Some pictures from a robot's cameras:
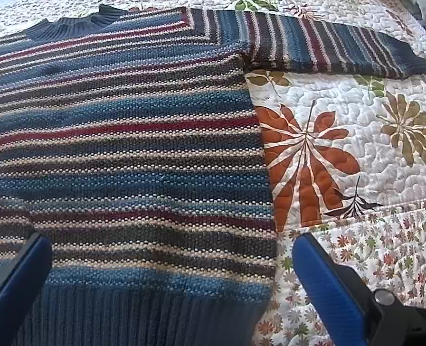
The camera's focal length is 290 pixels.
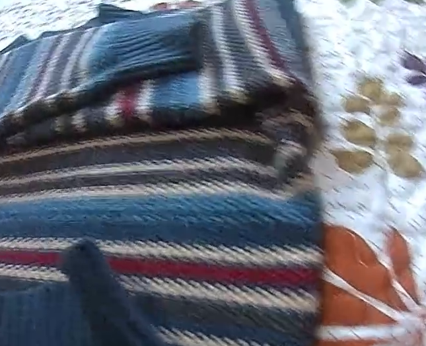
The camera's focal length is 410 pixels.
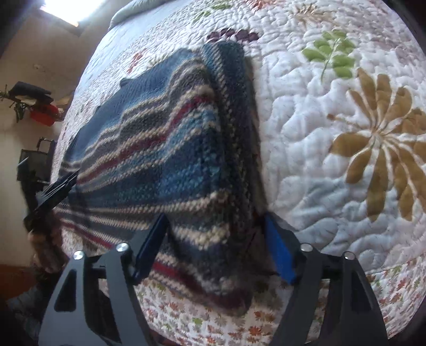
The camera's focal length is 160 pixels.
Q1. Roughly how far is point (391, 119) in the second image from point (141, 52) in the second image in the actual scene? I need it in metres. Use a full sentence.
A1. Going straight from point (391, 119) in the second image to point (141, 52) in the second image covers 0.19 m.

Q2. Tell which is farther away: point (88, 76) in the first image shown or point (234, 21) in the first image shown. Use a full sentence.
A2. Of point (88, 76) in the first image shown and point (234, 21) in the first image shown, the one sitting further away is point (234, 21) in the first image shown.

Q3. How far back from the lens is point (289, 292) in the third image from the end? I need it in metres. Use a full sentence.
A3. Seen from the camera, point (289, 292) in the third image from the end lies at a depth of 0.25 m.

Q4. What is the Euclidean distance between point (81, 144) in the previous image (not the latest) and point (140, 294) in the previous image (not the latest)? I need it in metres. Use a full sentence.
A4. The straight-line distance between point (81, 144) in the previous image (not the latest) and point (140, 294) in the previous image (not the latest) is 0.13 m.

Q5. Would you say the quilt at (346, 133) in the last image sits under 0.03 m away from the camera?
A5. no

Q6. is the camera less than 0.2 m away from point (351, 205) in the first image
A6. no

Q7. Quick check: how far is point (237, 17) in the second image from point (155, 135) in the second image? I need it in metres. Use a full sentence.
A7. Point (237, 17) in the second image and point (155, 135) in the second image are 0.12 m apart.

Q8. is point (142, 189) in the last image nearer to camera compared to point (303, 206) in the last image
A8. no

